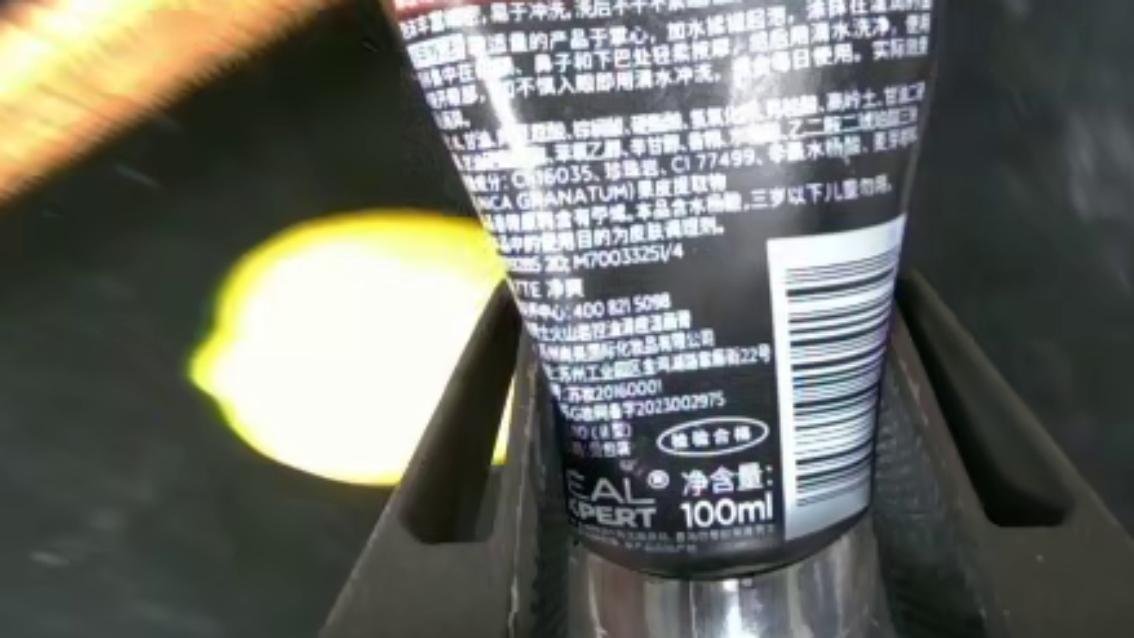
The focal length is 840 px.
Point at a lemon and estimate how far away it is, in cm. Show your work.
Location: (352, 352)
Edge pixels: (272, 457), (394, 213)
Span in the image = sqrt((394 - 272)**2 + (457 - 213)**2) = 273 px
True span ~ 6.3 cm
Depth = focal length * true span / span in the image = 840 * 6.3 / 273 = 19.4 cm
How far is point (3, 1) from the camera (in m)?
0.178
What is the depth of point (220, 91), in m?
0.215
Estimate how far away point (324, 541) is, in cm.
24.9
